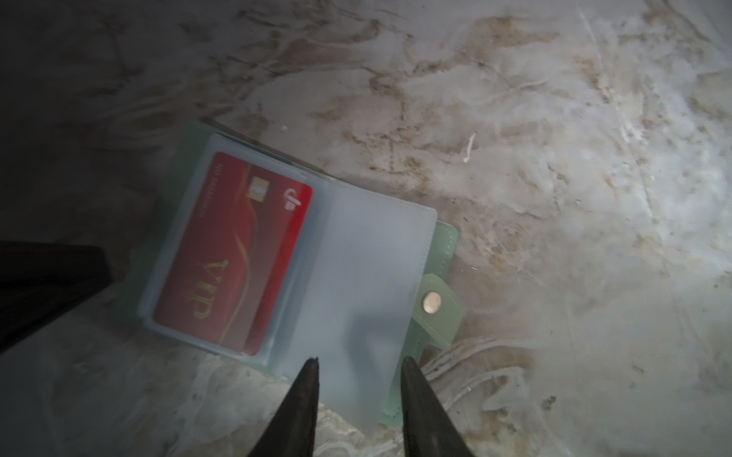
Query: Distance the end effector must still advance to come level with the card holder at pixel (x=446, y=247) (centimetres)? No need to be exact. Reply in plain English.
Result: Counting only the direction the gripper points, the card holder at pixel (x=446, y=247) is ahead of the jaw tips by 6 centimeters.
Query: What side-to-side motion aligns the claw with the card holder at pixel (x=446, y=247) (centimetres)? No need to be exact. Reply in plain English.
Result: The sideways correction needed to align the end effector with the card holder at pixel (x=446, y=247) is 5 centimeters right.
